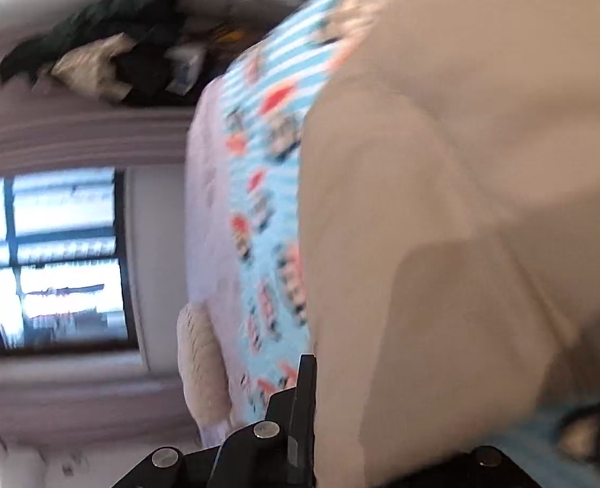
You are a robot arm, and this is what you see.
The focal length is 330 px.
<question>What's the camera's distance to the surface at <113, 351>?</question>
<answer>199.5cm</answer>
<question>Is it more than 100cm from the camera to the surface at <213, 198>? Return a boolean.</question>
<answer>False</answer>
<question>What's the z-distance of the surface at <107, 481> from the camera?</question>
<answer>161.5cm</answer>
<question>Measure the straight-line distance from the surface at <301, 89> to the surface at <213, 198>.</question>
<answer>57.9cm</answer>
